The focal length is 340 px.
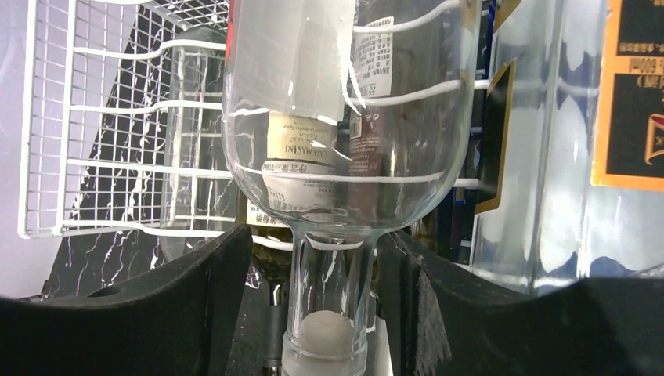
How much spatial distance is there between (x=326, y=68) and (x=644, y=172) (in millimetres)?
87

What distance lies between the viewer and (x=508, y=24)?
0.376 feet

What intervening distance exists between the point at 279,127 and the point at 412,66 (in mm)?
47

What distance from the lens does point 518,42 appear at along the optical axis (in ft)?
0.35

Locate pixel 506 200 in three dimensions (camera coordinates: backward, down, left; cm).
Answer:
(-11.3, 0.3, -5.8)

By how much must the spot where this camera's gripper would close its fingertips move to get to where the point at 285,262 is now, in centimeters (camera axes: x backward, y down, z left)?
(-9.6, 3.3, 2.6)

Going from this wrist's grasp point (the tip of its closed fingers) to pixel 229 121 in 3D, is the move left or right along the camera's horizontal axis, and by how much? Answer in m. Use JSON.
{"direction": "left", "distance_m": 0.029}

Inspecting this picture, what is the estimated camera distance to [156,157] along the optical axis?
1.244 ft

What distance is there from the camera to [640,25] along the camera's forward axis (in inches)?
2.99

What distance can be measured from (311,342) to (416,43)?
0.11m

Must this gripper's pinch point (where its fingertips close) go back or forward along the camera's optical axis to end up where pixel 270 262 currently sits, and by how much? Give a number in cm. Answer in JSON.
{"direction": "forward", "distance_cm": 10.0}

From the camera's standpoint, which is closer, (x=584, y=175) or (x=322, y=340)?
(x=584, y=175)

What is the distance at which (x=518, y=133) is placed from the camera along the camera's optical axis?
105mm

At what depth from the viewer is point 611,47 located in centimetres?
7.7

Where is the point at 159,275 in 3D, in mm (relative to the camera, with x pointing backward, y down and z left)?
(-87, 22, 45)

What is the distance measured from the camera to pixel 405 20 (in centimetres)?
10.7

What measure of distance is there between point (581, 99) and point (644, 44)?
0.01 m

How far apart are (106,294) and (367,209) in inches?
2.97

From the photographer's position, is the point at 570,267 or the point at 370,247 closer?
the point at 570,267

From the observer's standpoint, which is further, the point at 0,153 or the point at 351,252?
the point at 0,153

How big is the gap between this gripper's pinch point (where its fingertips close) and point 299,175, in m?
0.04

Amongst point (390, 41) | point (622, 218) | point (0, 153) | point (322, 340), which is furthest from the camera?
point (0, 153)

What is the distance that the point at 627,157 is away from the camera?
0.253ft

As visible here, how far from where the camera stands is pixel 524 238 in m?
0.10

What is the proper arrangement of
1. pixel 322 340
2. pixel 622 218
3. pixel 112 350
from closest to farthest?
1. pixel 112 350
2. pixel 622 218
3. pixel 322 340

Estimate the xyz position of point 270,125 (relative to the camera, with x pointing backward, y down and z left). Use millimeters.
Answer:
(-113, -22, 21)

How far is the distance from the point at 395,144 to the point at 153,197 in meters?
0.34
